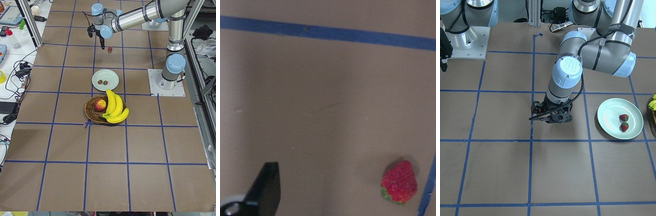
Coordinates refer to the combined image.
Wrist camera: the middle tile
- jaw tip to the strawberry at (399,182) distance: 10cm
